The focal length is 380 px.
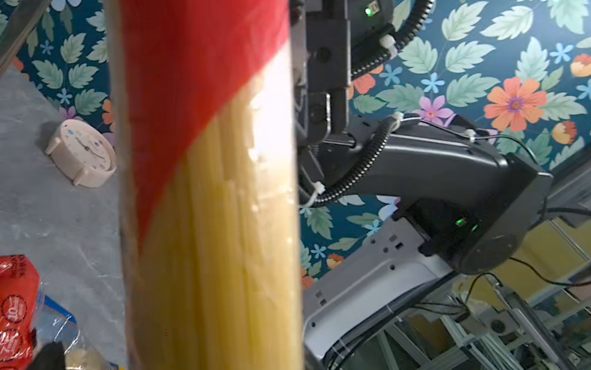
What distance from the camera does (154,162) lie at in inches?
2.36

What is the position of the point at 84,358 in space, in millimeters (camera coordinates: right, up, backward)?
(-208, -164, -349)

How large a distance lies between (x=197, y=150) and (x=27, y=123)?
660 millimetres

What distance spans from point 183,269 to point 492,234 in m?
0.435

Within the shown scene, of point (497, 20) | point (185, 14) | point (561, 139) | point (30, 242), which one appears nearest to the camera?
point (185, 14)

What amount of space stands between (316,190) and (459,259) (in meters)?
0.230

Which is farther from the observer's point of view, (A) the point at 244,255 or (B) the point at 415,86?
(B) the point at 415,86

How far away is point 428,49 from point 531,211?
1.208ft

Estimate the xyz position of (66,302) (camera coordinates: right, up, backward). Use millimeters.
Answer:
(-277, -138, -418)

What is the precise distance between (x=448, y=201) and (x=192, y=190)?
15.96 inches

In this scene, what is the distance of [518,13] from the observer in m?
0.725

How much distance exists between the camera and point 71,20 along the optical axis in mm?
657

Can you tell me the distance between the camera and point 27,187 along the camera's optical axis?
46.4 cm

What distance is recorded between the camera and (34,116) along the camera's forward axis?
571 mm

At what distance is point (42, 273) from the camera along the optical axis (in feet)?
1.342

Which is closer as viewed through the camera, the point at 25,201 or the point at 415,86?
the point at 25,201

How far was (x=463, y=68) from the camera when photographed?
0.748 metres

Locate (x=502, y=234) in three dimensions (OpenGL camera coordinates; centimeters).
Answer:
(18.8, -4.2, -45.9)

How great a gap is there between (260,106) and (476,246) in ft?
1.413

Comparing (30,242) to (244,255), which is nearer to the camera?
(244,255)

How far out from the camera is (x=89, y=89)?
70.6cm

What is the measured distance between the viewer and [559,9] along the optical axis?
728 millimetres

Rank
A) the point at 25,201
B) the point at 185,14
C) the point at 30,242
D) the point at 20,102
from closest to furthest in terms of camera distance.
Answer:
1. the point at 185,14
2. the point at 30,242
3. the point at 25,201
4. the point at 20,102
